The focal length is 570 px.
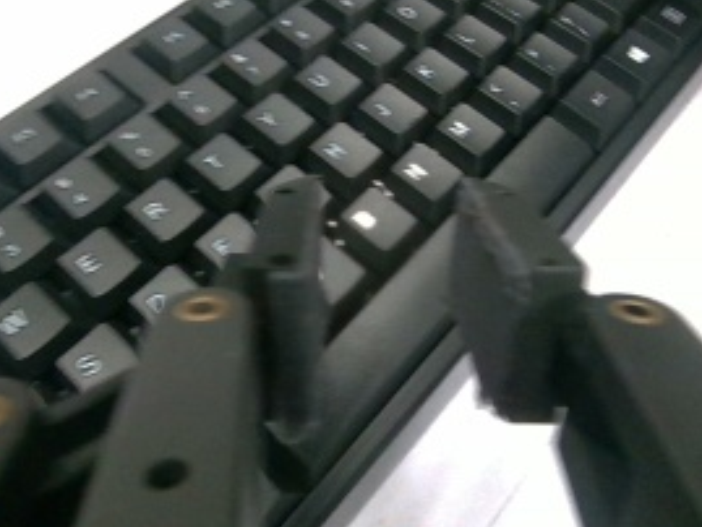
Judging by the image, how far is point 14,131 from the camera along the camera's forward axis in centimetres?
14.0

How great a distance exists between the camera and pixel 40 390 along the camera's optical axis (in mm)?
115

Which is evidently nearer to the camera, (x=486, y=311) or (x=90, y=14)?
(x=486, y=311)

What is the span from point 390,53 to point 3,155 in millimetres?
103

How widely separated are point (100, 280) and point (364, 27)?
0.10 meters

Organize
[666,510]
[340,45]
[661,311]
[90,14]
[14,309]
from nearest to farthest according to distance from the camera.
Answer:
[666,510], [661,311], [14,309], [340,45], [90,14]

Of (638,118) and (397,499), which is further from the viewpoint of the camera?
(638,118)

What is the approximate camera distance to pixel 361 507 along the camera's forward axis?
0.404 feet

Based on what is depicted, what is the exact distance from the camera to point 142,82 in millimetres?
154

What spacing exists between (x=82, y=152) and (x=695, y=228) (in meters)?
0.17

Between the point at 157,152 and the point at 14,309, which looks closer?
the point at 14,309

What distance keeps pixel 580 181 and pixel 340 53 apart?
0.245 ft

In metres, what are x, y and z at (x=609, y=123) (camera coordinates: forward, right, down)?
(0.156, 0.071, -0.038)

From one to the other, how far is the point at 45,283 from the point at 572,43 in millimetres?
156

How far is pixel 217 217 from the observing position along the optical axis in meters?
0.14

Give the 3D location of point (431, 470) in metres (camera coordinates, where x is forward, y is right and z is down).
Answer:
(0.128, 0.018, 0.047)

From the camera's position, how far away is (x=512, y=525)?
12.3cm

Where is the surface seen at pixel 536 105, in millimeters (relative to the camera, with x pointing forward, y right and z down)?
(157, 51, -43)

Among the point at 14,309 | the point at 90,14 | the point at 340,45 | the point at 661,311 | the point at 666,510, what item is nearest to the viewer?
the point at 666,510

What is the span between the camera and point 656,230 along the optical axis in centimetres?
16.1

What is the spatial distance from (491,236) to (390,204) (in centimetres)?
5.2

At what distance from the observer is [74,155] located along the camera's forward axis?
14.3cm

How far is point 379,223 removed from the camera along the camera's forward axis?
0.14 meters
